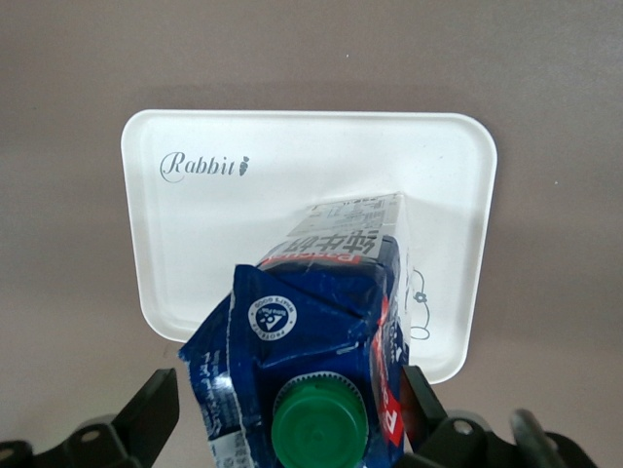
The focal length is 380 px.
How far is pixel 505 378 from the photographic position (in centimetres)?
31.2

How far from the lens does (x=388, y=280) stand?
0.522 ft

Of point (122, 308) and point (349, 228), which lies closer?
point (349, 228)

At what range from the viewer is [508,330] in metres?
0.30

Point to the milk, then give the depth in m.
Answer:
(320, 293), 0.141 m

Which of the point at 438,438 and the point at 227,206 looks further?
the point at 227,206

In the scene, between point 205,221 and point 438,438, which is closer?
point 438,438

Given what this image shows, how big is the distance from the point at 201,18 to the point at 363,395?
30.0cm

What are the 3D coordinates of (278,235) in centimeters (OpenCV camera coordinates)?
(-3.0, 0.0, 32.5)

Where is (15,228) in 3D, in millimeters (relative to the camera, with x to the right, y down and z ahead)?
(-324, -8, 405)

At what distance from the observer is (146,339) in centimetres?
40.0

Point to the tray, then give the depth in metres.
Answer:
(196, 235), 0.347 metres

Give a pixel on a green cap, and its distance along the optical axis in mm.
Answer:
[318,425], 120 mm

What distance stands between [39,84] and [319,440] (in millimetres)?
402

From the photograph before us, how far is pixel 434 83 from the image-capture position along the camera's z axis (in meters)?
0.27

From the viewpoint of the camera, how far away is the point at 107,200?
1.194 ft

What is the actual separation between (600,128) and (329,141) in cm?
18.4

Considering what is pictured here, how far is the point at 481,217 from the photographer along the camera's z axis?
279 mm

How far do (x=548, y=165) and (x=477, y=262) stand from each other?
0.09 m

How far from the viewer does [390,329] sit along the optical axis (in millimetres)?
162
